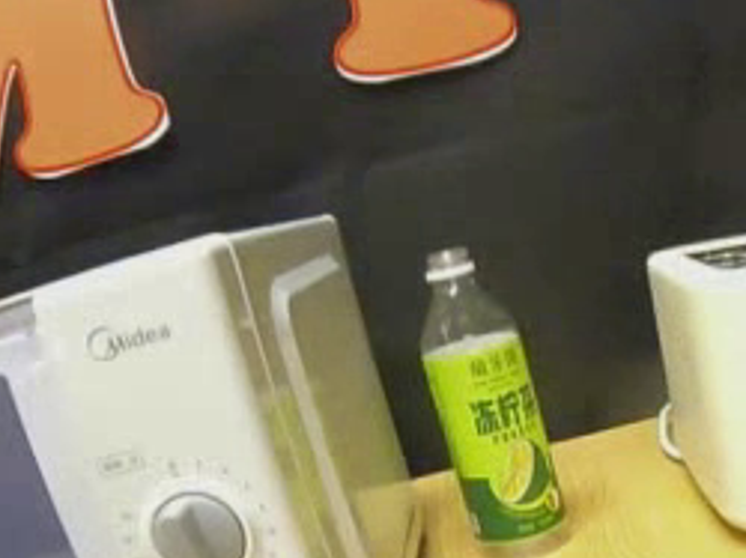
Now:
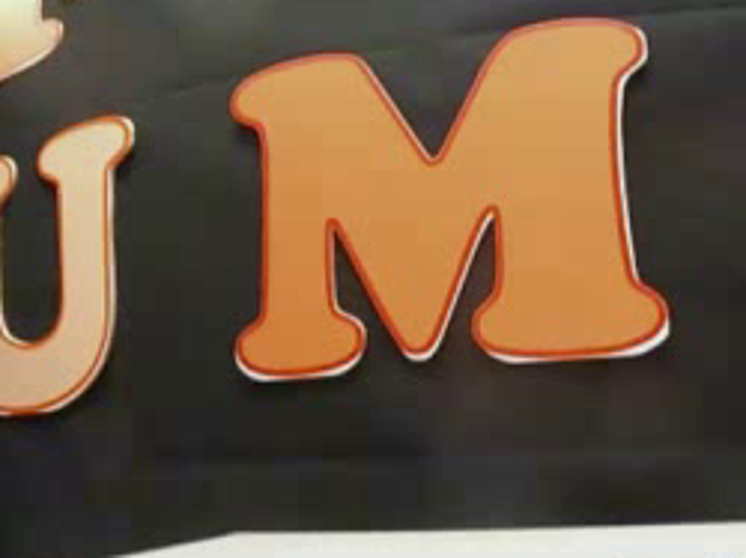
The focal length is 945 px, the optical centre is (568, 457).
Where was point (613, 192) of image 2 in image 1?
[106, 23]
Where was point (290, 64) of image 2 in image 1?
out of view
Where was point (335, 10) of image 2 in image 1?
out of view
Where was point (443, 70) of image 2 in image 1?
out of view
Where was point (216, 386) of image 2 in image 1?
out of view
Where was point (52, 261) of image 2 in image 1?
out of view
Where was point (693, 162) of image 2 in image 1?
out of view
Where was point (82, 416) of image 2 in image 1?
out of view
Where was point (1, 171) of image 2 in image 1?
out of view
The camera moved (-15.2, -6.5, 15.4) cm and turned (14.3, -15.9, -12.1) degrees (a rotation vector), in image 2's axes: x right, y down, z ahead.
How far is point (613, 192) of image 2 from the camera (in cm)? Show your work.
Match in image 1: (106, 23)
Lens distortion: too large to triangulate
Estimated depth ≈ 69.7 cm
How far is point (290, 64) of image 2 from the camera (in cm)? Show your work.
Match in image 1: out of view, so can't triangulate
Estimated depth ≈ 73.8 cm
